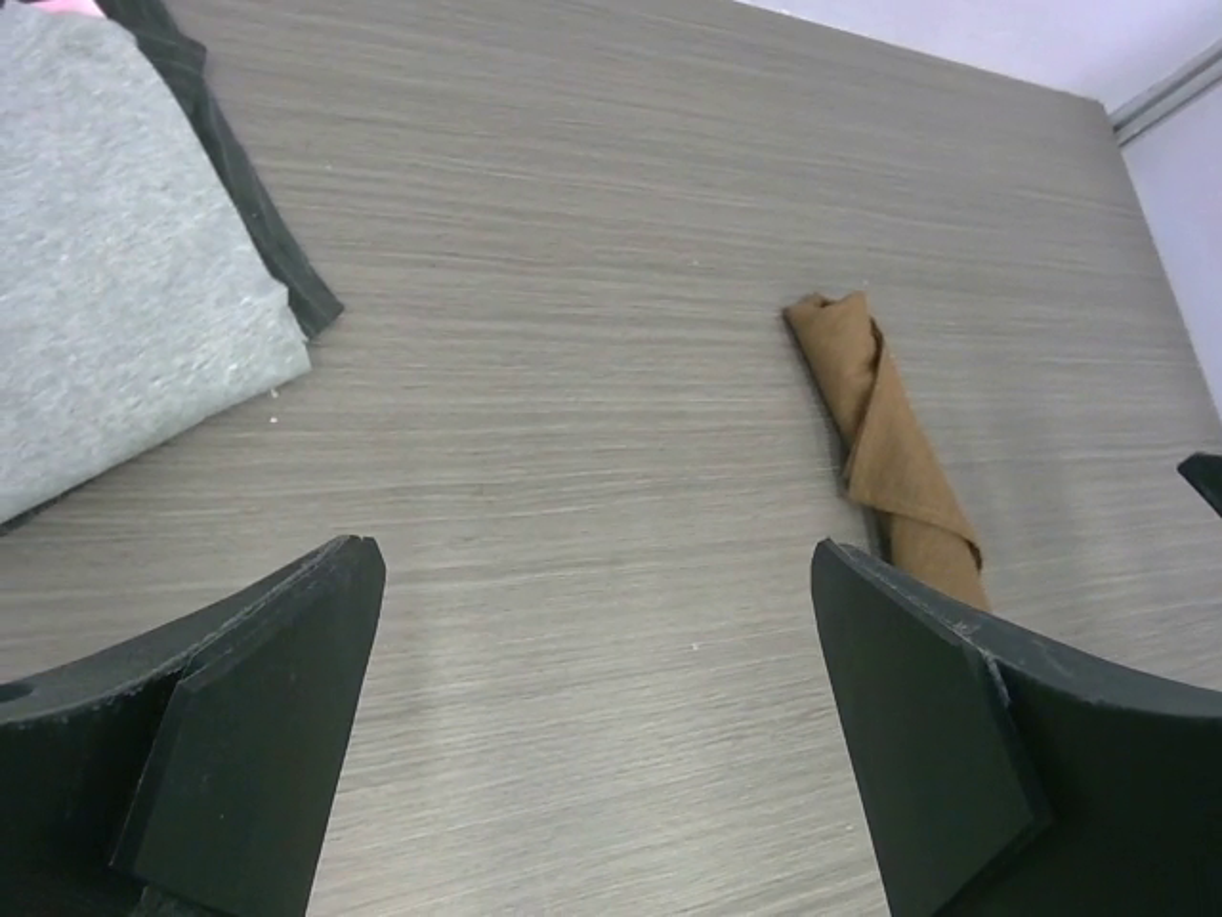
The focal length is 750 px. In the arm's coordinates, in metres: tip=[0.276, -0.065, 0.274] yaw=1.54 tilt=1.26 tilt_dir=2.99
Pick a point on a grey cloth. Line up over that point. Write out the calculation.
Grey cloth: at (115, 268)
Where the gripper would land: (409, 669)
Gap right in the picture ≈ -0.152 m
Gap up in the picture ≈ 0.164 m
Picture right, in the arm's axes = (cos(yaw), sin(yaw)) = (cos(1.54), sin(1.54)) = (0.031, 1.000)
Picture up, in the arm's axes = (-sin(yaw), cos(yaw)) = (-1.000, 0.031)
Move = gap right × picture right + gap up × picture up = -0.152 × (0.031, 1.000) + 0.164 × (-1.000, 0.031) = (-0.169, -0.147) m
Target = tip + move = (0.276, -0.065) + (-0.169, -0.147) = (0.107, -0.212) m
Distance to move = √((-0.169)² + (-0.147)²) = 0.224 m
Lined up before moving (within 0.02 m)? 0.224 ≥ 0.02, so no
